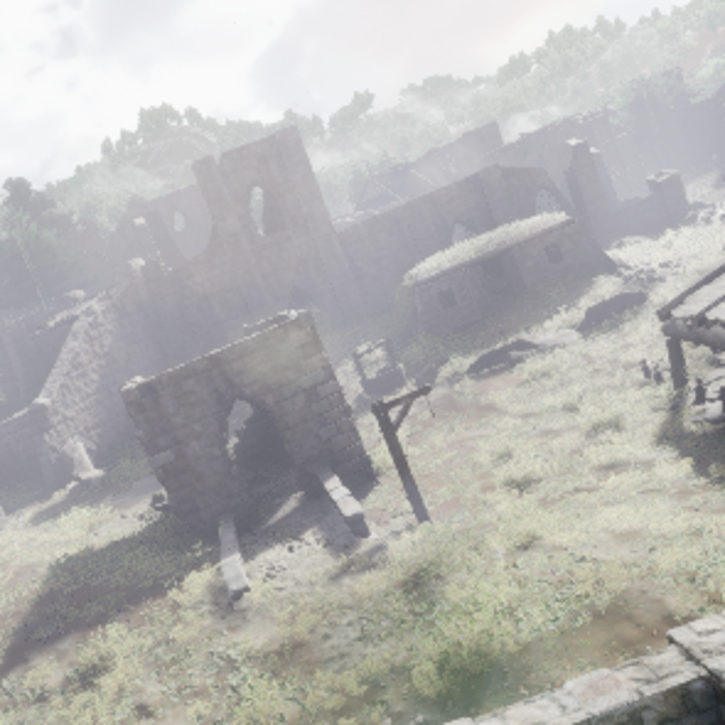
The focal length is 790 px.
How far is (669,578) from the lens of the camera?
13.4 metres

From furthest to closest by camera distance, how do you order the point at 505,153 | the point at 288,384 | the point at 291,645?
the point at 505,153, the point at 288,384, the point at 291,645

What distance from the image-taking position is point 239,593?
1721cm

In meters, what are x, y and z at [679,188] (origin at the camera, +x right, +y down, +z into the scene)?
(18.32, -9.88, 47.47)

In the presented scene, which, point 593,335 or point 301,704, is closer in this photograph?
point 301,704

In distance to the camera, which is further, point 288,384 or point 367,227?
point 367,227

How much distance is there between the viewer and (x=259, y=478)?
28.0 metres

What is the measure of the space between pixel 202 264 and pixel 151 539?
21.7m

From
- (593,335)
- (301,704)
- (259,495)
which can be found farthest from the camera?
(593,335)

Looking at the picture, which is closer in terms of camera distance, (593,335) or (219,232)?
(593,335)

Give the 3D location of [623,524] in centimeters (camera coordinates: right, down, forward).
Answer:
(532, 339, 1612)

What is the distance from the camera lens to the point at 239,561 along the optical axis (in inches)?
721

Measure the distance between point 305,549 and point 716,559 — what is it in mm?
9412

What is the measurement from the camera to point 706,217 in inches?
1849

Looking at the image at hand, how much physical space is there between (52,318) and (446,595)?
110 feet

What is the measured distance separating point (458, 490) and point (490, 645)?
8894mm

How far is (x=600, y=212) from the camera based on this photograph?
46695mm

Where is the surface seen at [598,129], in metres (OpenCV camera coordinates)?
(21.04, -20.57, 73.59)

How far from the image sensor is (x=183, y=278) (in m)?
42.7

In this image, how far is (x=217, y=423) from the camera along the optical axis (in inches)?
904

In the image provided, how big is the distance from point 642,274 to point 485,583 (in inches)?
926

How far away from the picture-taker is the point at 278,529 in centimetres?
2195

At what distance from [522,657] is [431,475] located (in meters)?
10.9
